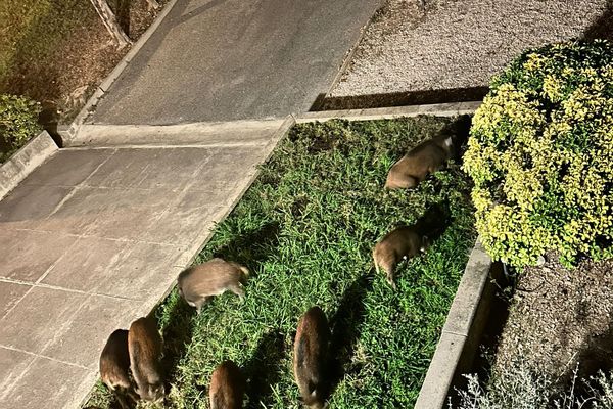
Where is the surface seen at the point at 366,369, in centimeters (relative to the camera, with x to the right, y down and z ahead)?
(48, 131, 455)

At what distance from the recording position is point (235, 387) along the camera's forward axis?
4.32 metres

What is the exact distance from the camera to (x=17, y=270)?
7.35 m

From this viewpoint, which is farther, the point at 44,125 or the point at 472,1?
the point at 44,125

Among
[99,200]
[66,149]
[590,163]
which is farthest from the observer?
[66,149]

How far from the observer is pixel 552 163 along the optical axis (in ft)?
13.3

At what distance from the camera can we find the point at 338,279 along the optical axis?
207 inches

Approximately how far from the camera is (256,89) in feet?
29.2

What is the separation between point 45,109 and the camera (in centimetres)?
1068

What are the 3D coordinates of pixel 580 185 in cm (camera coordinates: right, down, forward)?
(190, -13, 396)

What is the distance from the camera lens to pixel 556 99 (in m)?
4.28

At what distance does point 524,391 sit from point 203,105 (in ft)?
22.0

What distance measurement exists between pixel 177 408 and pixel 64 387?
54.4 inches

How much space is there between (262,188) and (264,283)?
1538mm

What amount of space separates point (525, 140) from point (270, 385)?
2790 millimetres

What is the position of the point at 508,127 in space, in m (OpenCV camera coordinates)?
(1.52, -0.58, 4.31)

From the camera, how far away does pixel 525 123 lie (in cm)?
424

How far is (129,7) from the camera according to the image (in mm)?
12273

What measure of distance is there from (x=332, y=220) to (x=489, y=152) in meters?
1.97

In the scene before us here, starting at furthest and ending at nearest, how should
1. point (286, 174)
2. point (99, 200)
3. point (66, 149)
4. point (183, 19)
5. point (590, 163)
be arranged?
point (183, 19) → point (66, 149) → point (99, 200) → point (286, 174) → point (590, 163)

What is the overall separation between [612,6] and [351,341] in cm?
563

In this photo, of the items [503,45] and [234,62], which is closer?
[503,45]

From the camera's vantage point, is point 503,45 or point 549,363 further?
point 503,45
